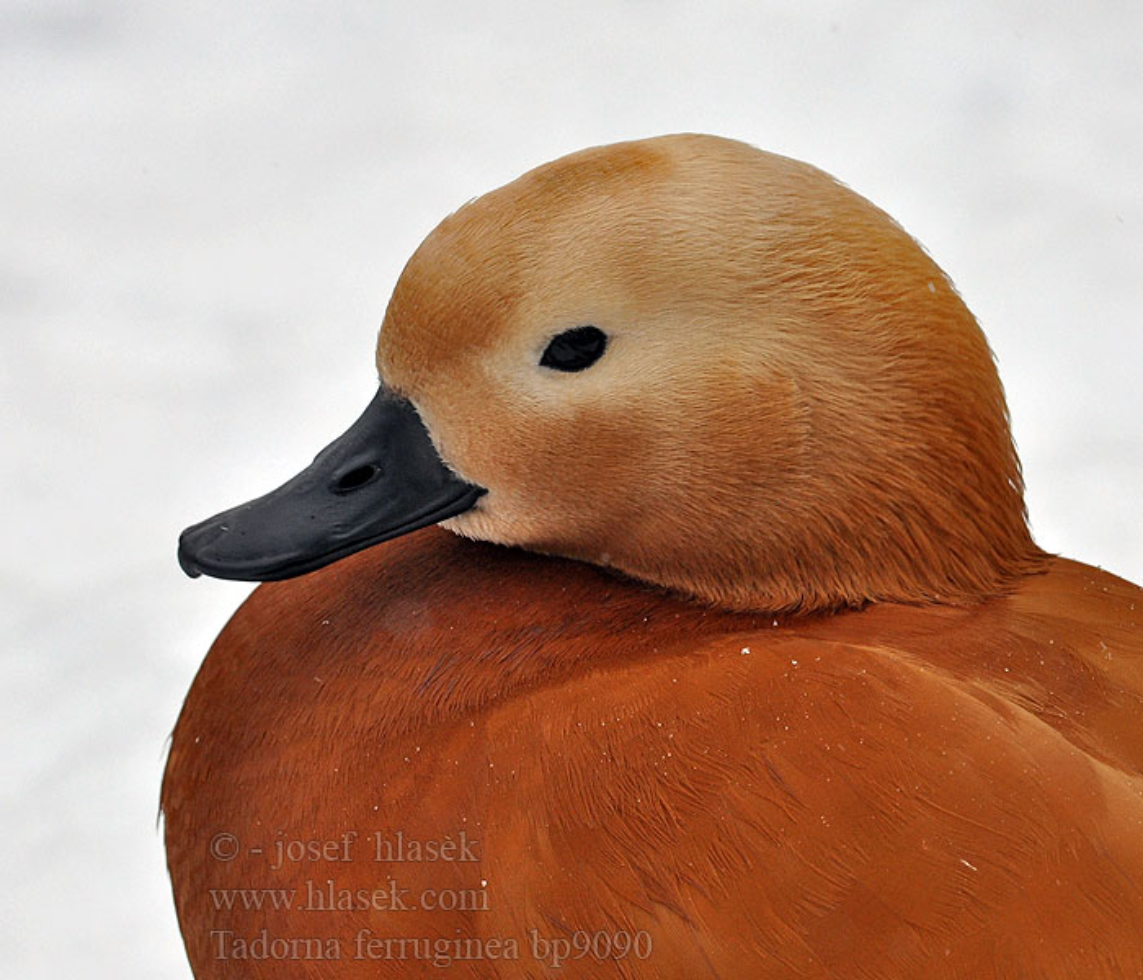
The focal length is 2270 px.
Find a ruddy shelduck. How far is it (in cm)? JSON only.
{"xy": [662, 626], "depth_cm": 34.9}
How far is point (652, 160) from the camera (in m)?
0.344
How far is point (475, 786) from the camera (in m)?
0.325
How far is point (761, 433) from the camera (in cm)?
34.2
